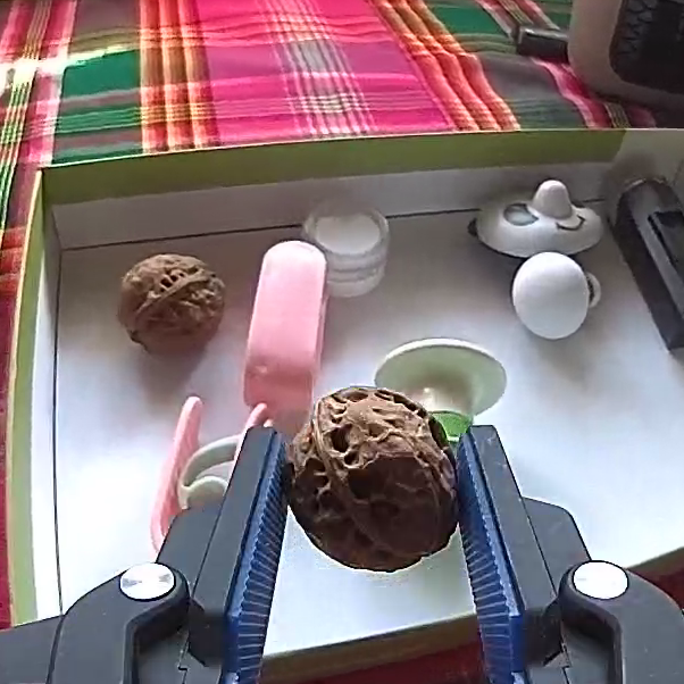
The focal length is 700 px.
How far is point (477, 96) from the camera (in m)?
0.308
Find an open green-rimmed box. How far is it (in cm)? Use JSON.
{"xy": [665, 475], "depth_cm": 18.4}
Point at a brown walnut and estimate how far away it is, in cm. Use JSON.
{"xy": [372, 492], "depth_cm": 10.3}
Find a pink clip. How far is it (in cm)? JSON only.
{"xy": [286, 327], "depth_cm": 17.6}
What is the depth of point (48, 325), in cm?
18.1
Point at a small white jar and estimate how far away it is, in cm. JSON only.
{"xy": [349, 242], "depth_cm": 20.7}
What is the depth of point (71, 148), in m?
0.250
